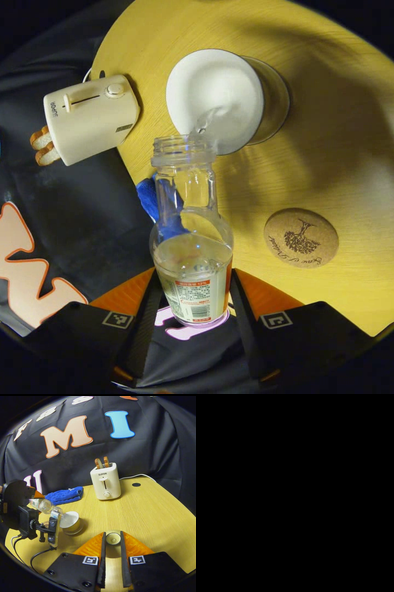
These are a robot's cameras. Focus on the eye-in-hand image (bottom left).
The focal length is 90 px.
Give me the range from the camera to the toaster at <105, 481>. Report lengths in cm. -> 37.7 centimeters
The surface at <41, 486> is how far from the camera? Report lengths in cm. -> 70.4 centimeters
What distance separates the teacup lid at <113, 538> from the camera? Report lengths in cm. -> 12.1 centimeters
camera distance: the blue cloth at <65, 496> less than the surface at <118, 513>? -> Nope
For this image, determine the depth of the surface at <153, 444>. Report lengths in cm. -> 41.6 centimeters
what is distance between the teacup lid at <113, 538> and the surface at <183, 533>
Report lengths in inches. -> 8.6 inches
